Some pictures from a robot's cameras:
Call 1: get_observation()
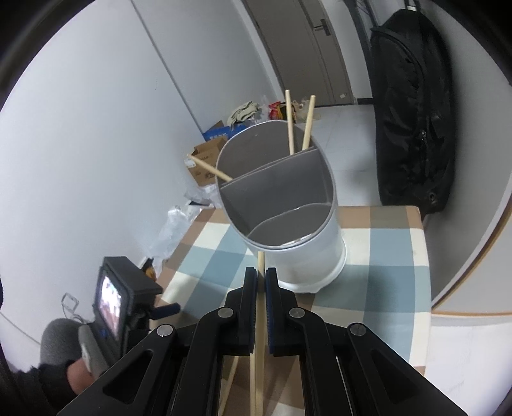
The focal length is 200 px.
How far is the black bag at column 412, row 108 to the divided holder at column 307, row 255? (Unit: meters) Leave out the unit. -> 0.26
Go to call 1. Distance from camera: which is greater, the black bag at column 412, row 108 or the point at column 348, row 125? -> point at column 348, row 125
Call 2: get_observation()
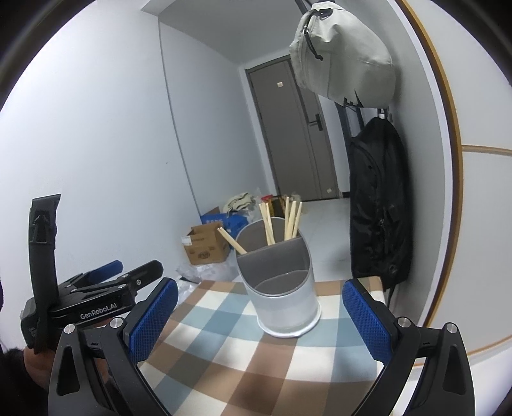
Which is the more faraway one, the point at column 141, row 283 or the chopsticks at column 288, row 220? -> chopsticks at column 288, row 220
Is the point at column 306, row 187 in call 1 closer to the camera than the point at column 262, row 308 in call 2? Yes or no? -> Yes.
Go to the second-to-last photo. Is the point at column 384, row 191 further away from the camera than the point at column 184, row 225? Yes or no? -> No.
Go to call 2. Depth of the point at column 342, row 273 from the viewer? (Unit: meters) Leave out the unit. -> 1.03
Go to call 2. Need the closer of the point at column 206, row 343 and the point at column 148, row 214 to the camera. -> point at column 206, row 343
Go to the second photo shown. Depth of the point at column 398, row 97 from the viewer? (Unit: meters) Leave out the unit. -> 0.27
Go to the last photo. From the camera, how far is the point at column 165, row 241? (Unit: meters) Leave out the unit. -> 1.18
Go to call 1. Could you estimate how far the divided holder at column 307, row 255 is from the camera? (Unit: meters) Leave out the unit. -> 0.17
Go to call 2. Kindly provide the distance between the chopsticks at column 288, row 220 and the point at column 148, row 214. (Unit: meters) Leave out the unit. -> 1.06
